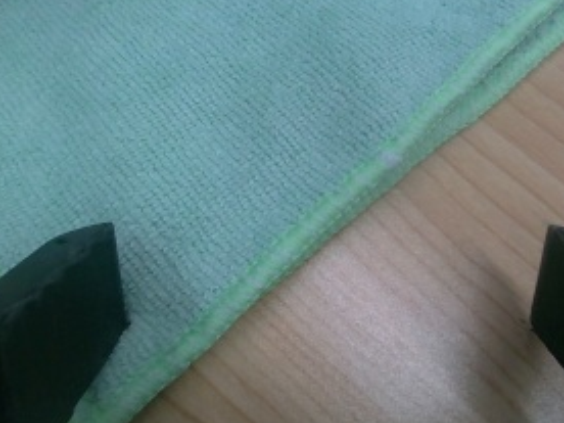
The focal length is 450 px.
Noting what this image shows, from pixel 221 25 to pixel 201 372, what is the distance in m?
0.096

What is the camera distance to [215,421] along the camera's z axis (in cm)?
9.0

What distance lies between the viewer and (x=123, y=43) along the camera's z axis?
0.425 feet

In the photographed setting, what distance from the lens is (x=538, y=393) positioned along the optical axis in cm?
9.3

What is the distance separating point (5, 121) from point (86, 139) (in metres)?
0.024

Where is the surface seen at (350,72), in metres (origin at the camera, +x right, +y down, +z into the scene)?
(0.019, -0.038, 0.122)

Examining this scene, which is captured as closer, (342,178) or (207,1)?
(342,178)

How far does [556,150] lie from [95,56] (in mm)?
131

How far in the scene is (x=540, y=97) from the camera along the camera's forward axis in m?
0.126

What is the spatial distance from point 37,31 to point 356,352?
128 millimetres

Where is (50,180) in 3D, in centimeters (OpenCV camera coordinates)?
(-5.9, -0.8, 11.3)

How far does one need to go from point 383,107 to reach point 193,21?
0.062 meters

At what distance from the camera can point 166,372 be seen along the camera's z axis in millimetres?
92

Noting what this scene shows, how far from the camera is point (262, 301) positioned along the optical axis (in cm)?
10.1

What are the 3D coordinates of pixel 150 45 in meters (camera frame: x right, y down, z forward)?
(-0.038, -0.048, 0.129)

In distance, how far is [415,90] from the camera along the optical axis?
11.9 cm

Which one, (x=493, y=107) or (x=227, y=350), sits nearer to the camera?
(x=227, y=350)

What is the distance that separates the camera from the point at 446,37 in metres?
0.126

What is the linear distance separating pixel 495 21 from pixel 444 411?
10.7cm

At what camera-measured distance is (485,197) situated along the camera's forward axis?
0.112 meters
